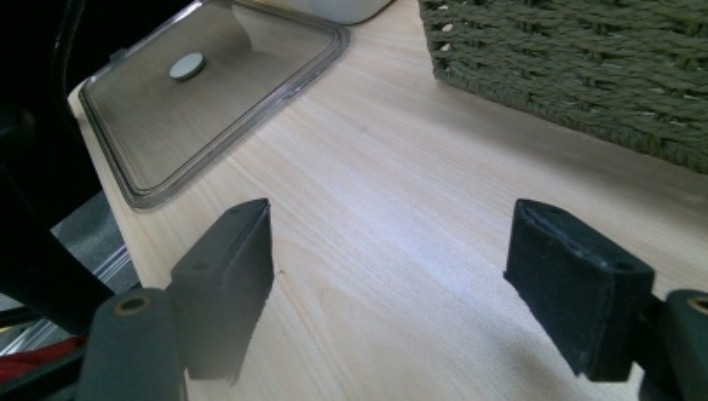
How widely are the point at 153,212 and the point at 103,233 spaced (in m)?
1.35

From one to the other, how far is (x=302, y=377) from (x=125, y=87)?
0.38m

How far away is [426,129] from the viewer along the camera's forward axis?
0.662ft

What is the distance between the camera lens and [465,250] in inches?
6.02

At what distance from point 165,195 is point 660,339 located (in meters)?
0.26

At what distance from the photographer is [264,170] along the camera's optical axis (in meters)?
0.23

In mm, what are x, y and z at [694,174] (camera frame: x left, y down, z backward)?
(-126, -10, -137)

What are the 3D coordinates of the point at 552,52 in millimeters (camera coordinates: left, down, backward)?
(-80, -59, -150)

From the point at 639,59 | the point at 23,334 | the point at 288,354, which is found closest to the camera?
the point at 639,59

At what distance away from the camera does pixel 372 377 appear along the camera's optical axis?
0.451ft

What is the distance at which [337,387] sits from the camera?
14.0 cm

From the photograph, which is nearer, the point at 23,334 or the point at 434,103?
the point at 434,103

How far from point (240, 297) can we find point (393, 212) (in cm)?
11.0

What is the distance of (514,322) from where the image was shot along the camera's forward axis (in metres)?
0.13

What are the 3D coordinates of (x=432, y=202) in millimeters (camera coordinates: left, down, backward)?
(-36, 1, -173)

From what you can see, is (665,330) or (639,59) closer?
(665,330)

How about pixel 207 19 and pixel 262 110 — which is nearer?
pixel 262 110

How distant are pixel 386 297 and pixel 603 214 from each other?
0.09m

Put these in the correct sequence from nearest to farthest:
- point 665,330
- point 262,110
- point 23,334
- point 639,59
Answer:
point 665,330 → point 639,59 → point 262,110 → point 23,334

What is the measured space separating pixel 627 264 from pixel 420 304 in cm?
9.0

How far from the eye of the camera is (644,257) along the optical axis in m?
0.13

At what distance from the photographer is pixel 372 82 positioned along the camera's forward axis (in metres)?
0.24

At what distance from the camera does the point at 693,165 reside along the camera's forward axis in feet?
0.45
